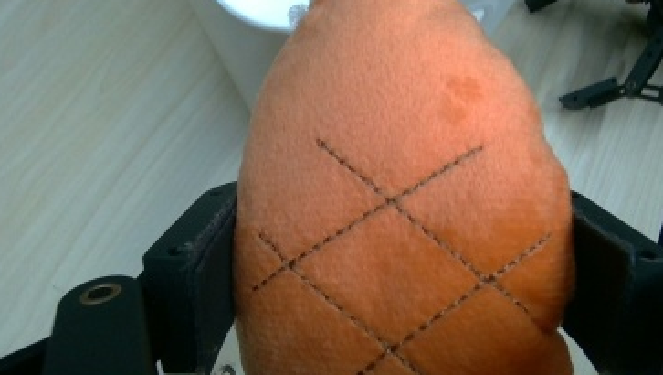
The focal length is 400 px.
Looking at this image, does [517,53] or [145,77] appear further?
[517,53]

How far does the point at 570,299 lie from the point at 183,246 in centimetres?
7.4

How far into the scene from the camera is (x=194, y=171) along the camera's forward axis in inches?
11.13

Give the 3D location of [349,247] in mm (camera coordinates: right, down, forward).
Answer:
(3, 10, 69)

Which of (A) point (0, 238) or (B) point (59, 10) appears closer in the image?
(A) point (0, 238)

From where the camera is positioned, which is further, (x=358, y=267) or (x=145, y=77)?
(x=145, y=77)

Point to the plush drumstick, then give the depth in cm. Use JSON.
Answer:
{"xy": [400, 200], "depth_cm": 6.8}

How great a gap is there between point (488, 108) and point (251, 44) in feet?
0.422

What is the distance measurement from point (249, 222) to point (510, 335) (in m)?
0.052

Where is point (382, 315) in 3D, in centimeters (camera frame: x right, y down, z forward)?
(0.9, 2.2, 6.9)

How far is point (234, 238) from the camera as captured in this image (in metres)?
0.081

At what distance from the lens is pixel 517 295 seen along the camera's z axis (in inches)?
2.69

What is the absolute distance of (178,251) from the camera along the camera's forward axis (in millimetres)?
69

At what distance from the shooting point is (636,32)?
1.106ft

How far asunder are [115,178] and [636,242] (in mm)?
292

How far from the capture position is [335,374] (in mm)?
71

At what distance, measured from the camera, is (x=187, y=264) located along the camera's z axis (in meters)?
0.067

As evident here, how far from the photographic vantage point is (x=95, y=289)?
68mm
